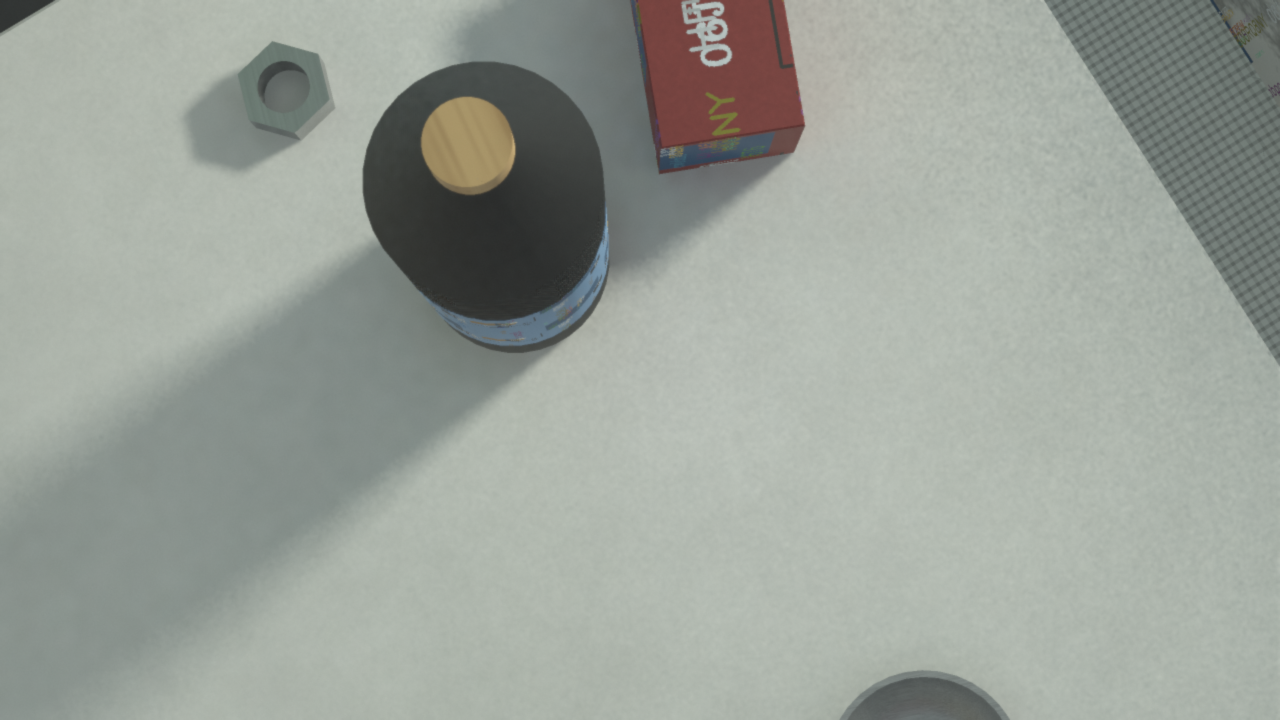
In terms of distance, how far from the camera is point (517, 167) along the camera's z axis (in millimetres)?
755

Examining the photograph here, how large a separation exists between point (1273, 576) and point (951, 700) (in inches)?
6.38

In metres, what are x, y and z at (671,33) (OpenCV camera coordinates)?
(0.014, -0.144, 0.978)

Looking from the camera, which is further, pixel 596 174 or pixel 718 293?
pixel 718 293

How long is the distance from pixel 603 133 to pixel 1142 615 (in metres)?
0.337

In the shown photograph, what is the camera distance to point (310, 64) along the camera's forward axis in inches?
40.43

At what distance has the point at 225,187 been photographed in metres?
1.043

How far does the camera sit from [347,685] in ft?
3.362

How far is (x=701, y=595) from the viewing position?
102.9 cm

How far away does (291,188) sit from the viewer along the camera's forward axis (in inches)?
41.06

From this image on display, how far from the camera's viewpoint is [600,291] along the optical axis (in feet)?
3.322

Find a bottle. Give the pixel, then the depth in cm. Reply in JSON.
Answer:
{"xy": [492, 203], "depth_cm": 75.8}

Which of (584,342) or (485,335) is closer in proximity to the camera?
(485,335)

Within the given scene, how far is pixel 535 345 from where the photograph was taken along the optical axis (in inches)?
39.81

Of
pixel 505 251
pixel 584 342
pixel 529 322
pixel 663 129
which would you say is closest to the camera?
pixel 505 251

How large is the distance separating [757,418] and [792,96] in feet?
0.509

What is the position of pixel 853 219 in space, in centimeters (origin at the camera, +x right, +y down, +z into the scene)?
(10.0, -6.6, 104.3)

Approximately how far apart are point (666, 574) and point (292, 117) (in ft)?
0.895
